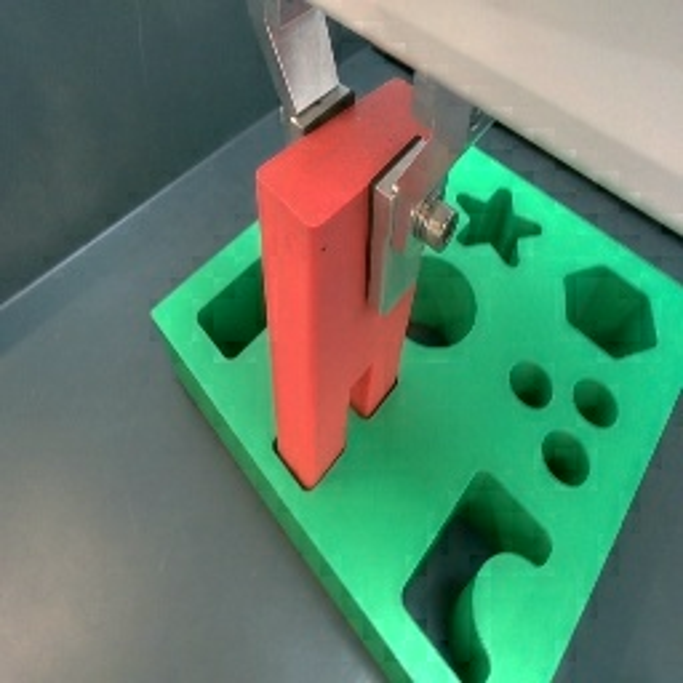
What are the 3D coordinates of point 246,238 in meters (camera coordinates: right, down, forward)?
(-0.057, -0.051, 0.273)

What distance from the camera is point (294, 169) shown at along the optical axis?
0.121 m

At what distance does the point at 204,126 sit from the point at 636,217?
0.384m

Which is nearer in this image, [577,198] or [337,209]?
[337,209]

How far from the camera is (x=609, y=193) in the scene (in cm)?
36.3

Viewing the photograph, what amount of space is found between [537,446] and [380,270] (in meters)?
0.128

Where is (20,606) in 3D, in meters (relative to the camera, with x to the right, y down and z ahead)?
(-0.169, 0.107, 0.222)

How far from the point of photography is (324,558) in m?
0.186

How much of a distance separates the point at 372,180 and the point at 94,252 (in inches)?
11.99

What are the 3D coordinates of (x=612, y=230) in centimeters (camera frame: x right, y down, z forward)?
(23.1, -6.9, 34.2)

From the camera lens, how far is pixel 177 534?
238 mm

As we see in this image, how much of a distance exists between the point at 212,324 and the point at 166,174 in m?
0.173

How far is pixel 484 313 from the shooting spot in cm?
24.5

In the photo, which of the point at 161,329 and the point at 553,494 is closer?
the point at 553,494

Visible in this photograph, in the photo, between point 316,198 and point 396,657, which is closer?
point 316,198

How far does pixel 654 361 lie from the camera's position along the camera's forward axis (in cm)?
22.9

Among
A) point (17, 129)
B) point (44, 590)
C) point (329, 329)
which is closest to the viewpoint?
point (329, 329)

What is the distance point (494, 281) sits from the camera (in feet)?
0.838

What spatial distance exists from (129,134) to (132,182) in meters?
0.030

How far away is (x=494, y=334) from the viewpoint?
23.8 centimetres

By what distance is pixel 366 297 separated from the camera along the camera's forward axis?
0.147m

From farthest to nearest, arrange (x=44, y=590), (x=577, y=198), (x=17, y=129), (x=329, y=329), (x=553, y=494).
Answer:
(x=577, y=198) → (x=17, y=129) → (x=44, y=590) → (x=553, y=494) → (x=329, y=329)

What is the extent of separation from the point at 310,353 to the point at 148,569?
0.162 meters
